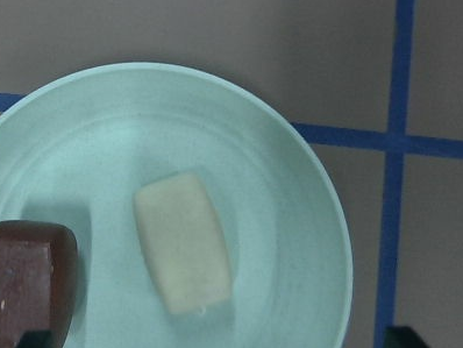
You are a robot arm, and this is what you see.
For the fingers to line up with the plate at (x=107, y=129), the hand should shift 4.6 centimetres to the left.
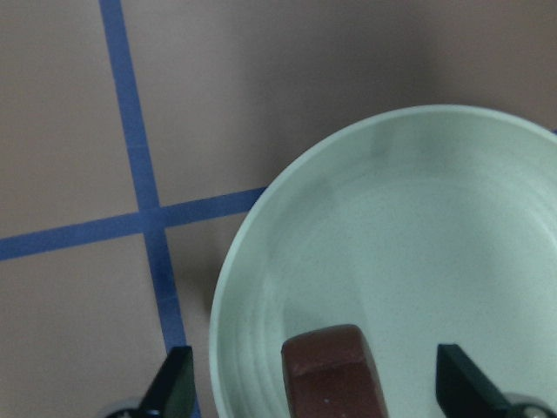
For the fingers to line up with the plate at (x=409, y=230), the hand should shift 4.8 centimetres to the right.
